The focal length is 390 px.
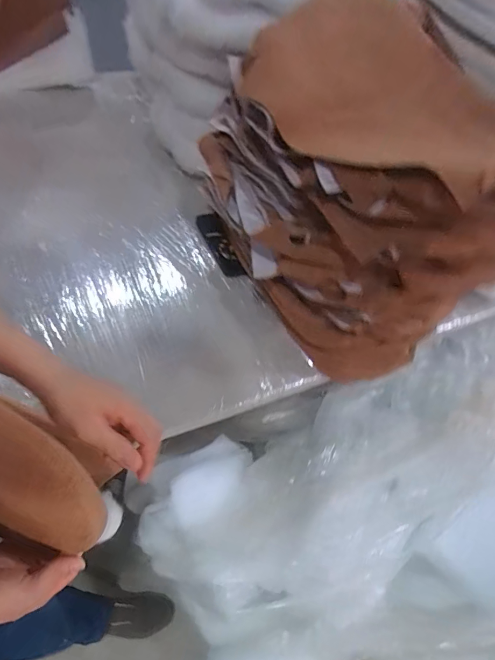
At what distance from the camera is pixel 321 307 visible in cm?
58.4

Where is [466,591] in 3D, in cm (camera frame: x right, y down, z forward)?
(46.0, 55.4, 73.8)

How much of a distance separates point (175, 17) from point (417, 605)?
1195 mm

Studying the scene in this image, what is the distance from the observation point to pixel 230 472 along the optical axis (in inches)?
31.31

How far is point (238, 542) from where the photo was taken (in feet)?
2.353

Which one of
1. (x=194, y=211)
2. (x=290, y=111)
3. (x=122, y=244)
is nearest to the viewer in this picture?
(x=290, y=111)

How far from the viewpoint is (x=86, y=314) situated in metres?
0.655

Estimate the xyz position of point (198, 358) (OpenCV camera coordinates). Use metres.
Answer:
(-0.081, 0.057, 0.628)

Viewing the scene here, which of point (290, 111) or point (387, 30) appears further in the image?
point (387, 30)

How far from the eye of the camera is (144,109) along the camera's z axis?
1.071m

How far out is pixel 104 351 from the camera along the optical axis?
2.012ft

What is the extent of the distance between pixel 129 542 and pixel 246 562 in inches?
20.87

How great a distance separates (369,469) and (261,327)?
330 millimetres

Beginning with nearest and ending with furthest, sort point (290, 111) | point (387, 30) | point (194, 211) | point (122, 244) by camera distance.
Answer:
1. point (290, 111)
2. point (387, 30)
3. point (122, 244)
4. point (194, 211)

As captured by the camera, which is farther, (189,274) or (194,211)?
(194,211)

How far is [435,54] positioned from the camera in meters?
0.646

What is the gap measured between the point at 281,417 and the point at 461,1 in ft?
2.331

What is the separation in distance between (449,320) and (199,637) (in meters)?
1.004

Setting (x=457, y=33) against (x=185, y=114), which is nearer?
(x=457, y=33)

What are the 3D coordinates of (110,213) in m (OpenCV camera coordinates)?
(-0.272, -0.206, 0.819)

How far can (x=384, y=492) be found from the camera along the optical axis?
665mm

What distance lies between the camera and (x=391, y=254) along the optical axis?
0.495m

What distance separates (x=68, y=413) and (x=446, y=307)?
49.5 cm
